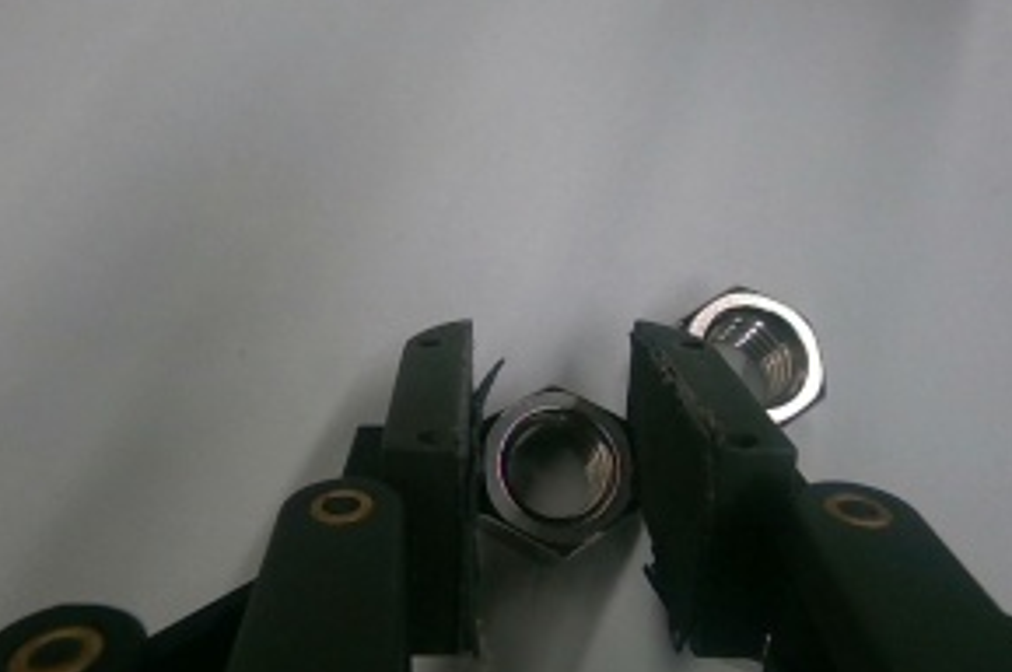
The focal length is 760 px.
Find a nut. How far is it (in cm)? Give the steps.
Location: (761, 334)
Edge pixels: (718, 297), (818, 400)
Size in the image = √((818 − 718)² + (400 − 297)²) = 144 px
Physical size ≈ 1.7 cm
Depth = focal length × physical size ÷ size in the image = 760 × 1.7 ÷ 144 = 9.0 cm
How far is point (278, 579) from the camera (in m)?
0.060
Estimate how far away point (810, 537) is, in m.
0.065
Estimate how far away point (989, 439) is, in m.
0.121
